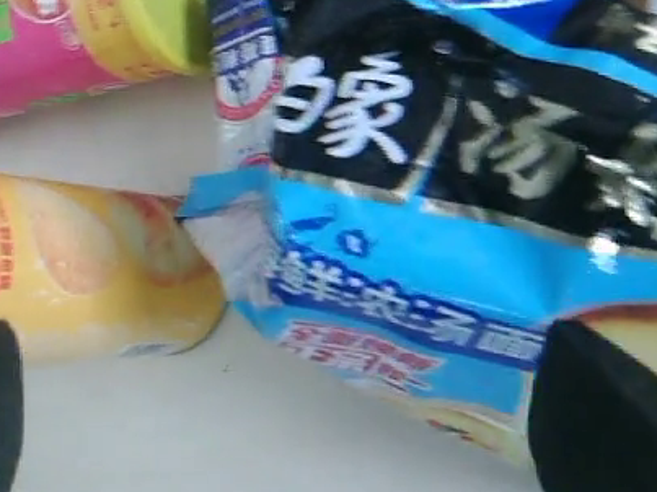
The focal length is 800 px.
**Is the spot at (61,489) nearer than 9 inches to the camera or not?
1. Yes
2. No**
2.

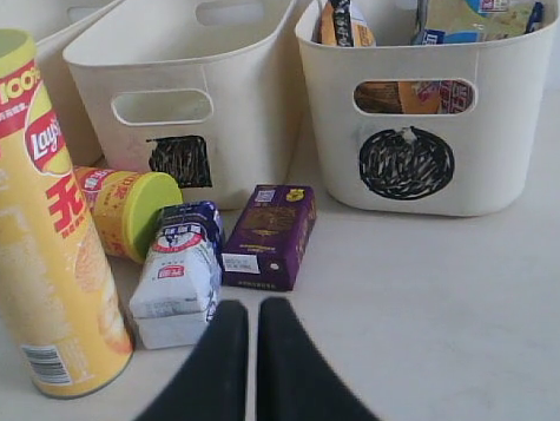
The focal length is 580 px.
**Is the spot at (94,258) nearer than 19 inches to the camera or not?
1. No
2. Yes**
2.

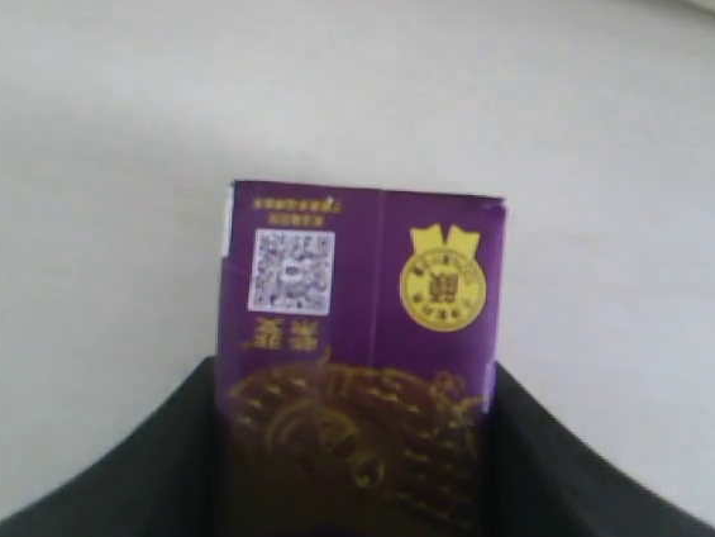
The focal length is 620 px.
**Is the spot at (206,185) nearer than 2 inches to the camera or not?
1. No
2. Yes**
1.

